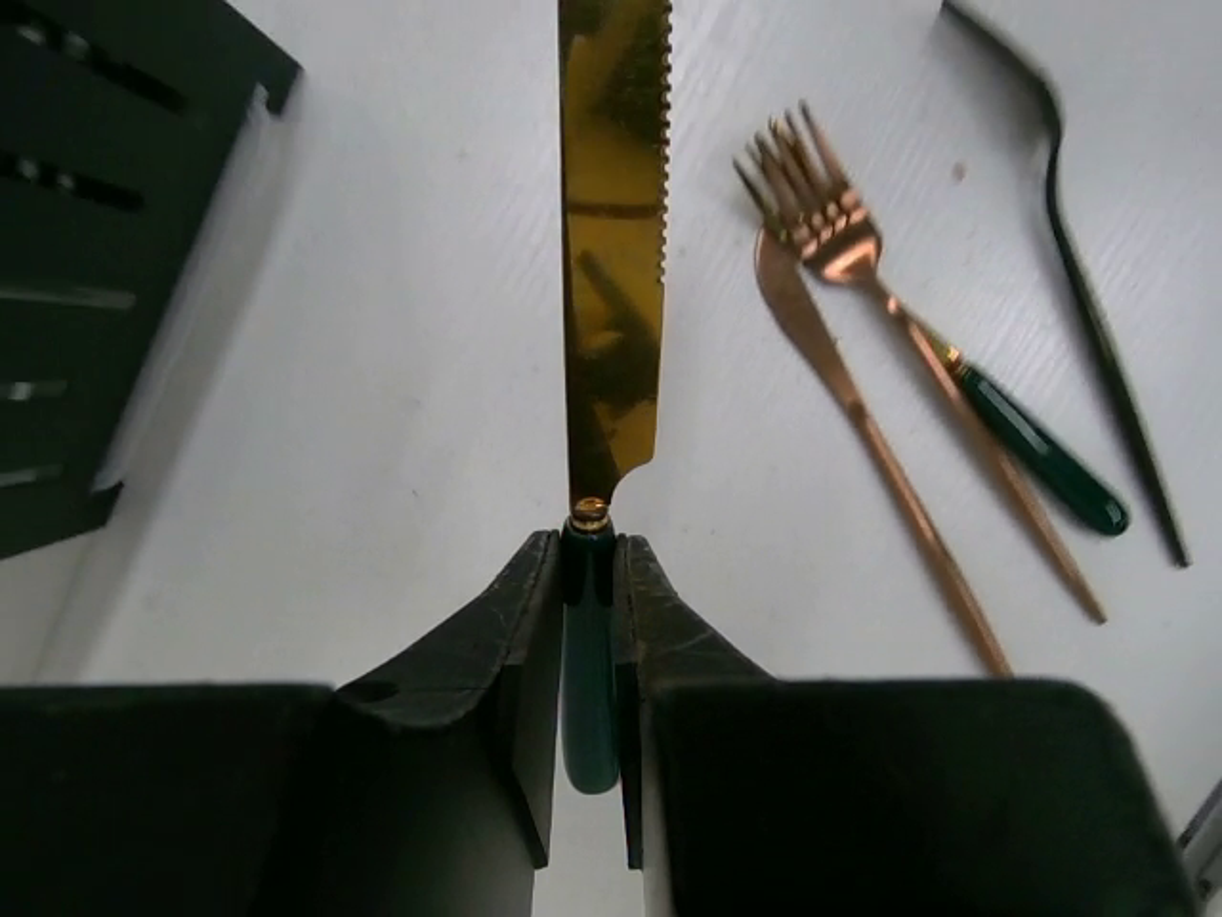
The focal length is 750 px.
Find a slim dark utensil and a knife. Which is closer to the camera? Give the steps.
Slim dark utensil: at (990, 39), depth ~ 25.1 cm
Knife: at (613, 39), depth ~ 9.9 cm
Depths: 9.9 < 25.1
Answer: knife
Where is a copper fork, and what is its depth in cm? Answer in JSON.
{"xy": [821, 218], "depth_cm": 25.9}
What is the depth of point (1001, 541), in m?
0.277
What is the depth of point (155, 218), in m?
0.224
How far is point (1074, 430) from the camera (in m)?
0.270
